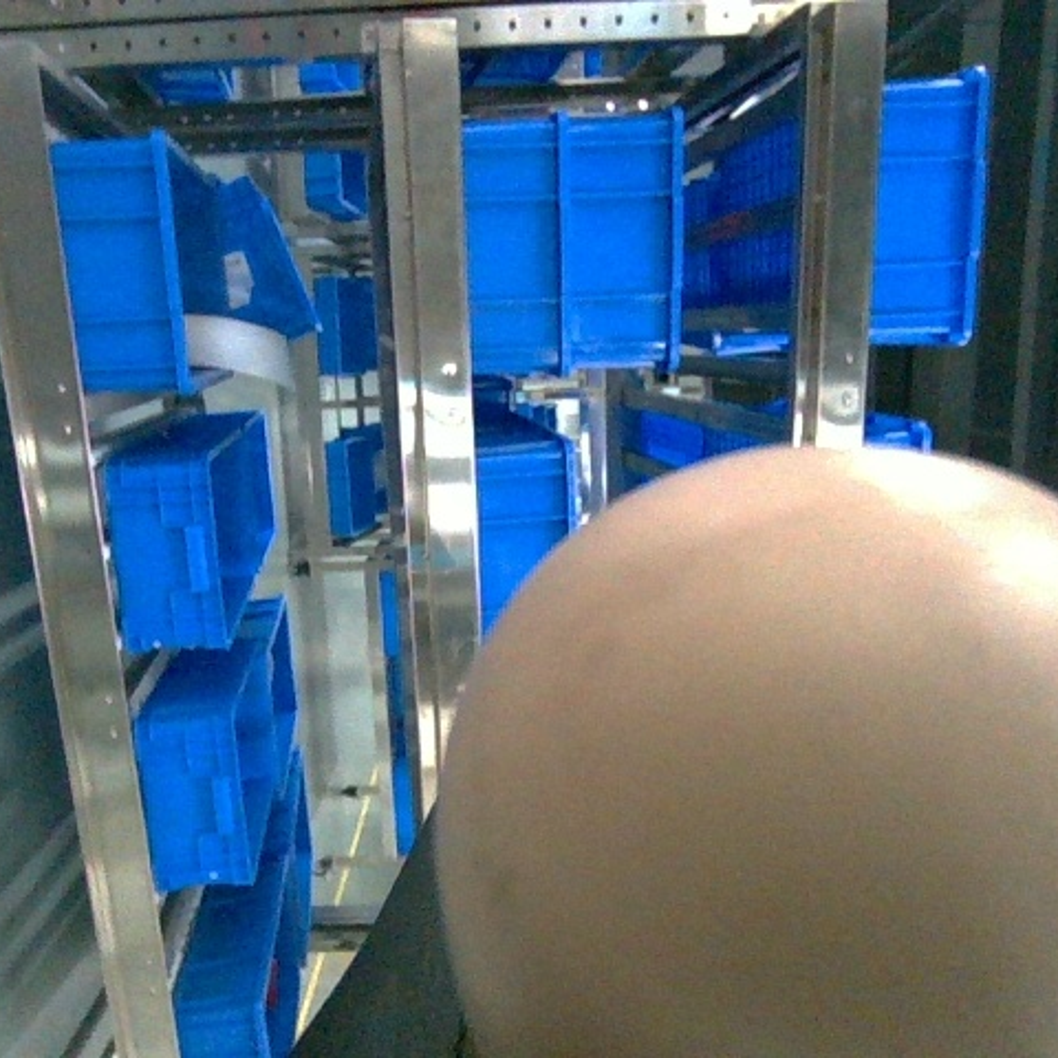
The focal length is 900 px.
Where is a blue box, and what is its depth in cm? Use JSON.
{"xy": [569, 197], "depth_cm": 116.0}
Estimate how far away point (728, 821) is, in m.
0.063
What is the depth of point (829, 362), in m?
1.173
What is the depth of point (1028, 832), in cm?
6.0
